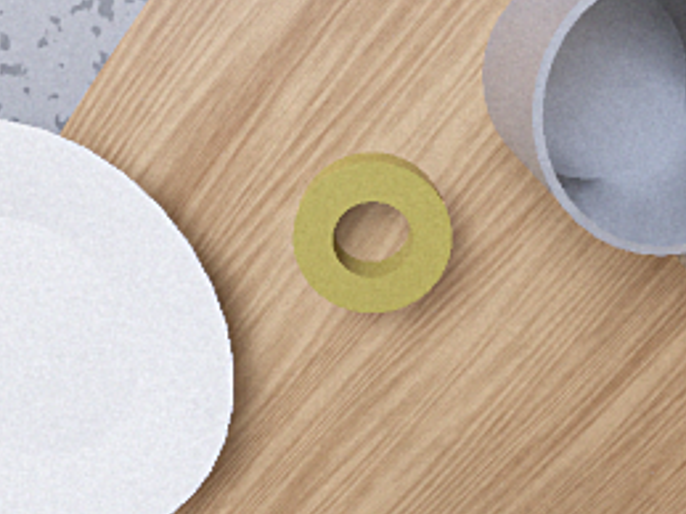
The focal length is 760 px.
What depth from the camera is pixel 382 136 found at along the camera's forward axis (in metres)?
0.306

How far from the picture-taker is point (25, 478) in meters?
0.358

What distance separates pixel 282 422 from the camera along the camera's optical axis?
0.353 meters

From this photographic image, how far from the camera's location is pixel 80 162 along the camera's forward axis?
0.293 metres

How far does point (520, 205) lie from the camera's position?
31.5 centimetres

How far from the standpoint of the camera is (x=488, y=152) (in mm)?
308

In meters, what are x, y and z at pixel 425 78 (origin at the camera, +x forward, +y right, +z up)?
(0.298, 0.032, 0.071)

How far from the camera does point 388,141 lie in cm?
30.7

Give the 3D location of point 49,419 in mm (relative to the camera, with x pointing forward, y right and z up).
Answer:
(351, -145, -80)

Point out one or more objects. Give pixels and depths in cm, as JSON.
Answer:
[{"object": "mug", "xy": [647, 104], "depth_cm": 29.5}, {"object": "plate", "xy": [22, 332], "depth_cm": 33.5}]

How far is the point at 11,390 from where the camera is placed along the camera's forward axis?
1.135ft
